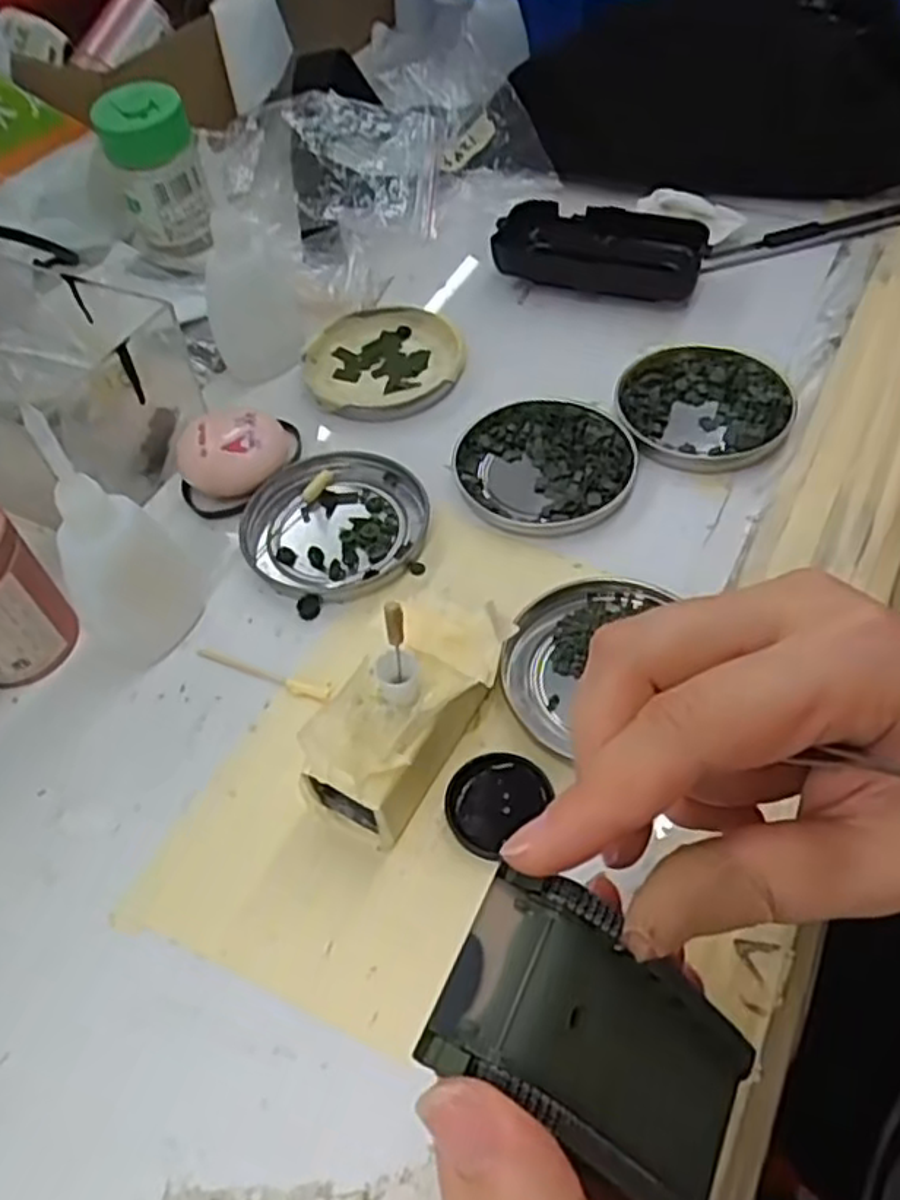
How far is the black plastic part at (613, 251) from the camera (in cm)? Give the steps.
Endpoints: (490, 237), (701, 263)
Real size ≈ 11.5 cm
Apparent size = √((701 - 490)² + (263 - 237)²) = 213 px
Focal length ≈ 860 px
Depth = focal length × real size / apparent size = 860 × 11.5 / 213 = 46.4 cm
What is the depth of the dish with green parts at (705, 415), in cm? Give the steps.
Endpoints: (616, 408), (796, 408)
Real size ≈ 8.3 cm
Apparent size = 796 - 616 = 180 px
Depth = focal length × real size / apparent size = 860 × 8.3 / 180 = 39.7 cm
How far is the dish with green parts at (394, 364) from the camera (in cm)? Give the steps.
Endpoints: (302, 364), (465, 363)
Real size ≈ 8.3 cm
Apparent size = √((465 - 302)² + (364 - 363)²) = 163 px
Depth = focal length × real size / apparent size = 860 × 8.3 / 163 = 43.8 cm
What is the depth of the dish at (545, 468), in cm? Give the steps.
Endpoints: (453, 468), (637, 468)
Real size ≈ 8.2 cm
Apparent size = 637 - 453 = 184 px
Depth = focal length × real size / apparent size = 860 × 8.2 / 184 = 38.3 cm
